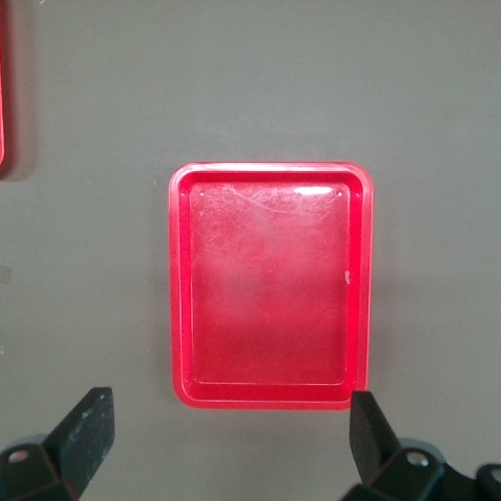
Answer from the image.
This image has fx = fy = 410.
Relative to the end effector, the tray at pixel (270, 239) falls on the right.
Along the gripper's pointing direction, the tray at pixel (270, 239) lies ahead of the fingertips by 15.7 in.
